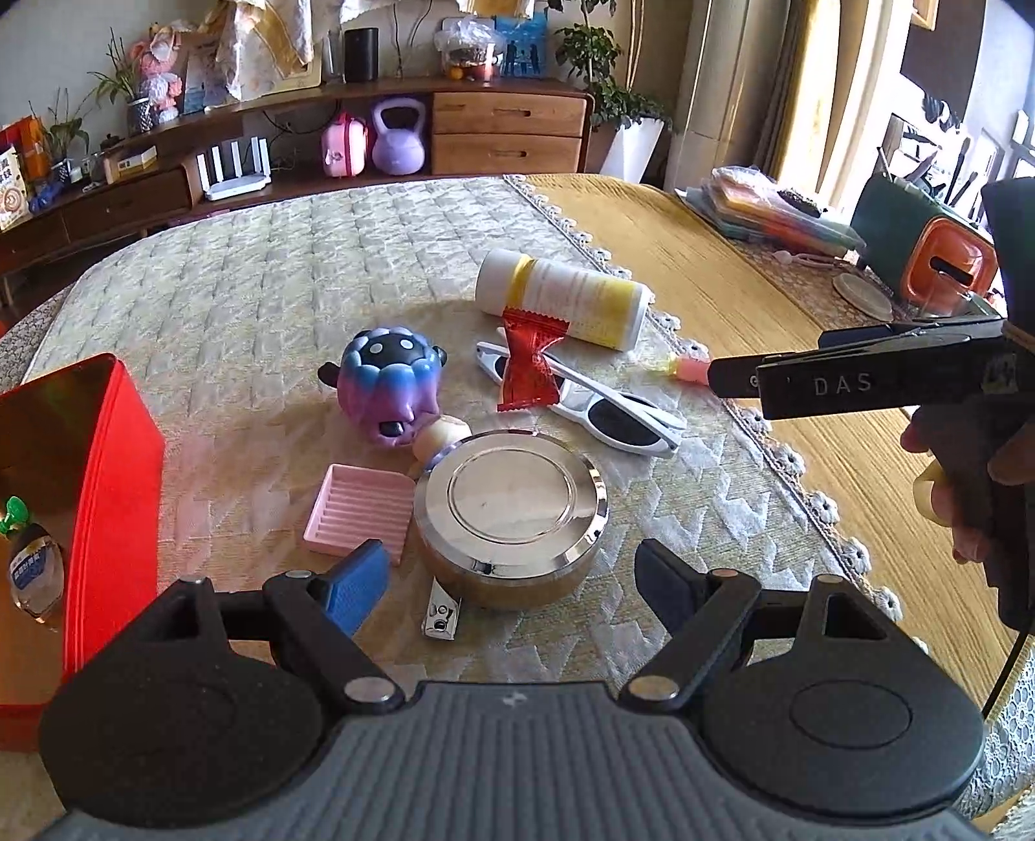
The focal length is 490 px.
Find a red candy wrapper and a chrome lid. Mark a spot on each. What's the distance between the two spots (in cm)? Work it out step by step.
Red candy wrapper: pixel (528, 369), depth ≈ 23.8 cm
Chrome lid: pixel (510, 512), depth ≈ 17.8 cm
Gap across the image ≈ 6.1 cm
Depth gap = 23.8 − 17.8 = 6.0 cm
Distance = √(gap across the image² + depth gap²) = √(6.1² + 6.0²) = 8.6 cm
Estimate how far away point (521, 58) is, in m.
1.38
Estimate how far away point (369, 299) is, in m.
0.33
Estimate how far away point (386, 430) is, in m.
0.22
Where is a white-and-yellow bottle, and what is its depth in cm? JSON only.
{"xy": [563, 297], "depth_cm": 28.1}
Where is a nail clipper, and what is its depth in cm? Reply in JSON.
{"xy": [440, 614], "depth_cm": 17.8}
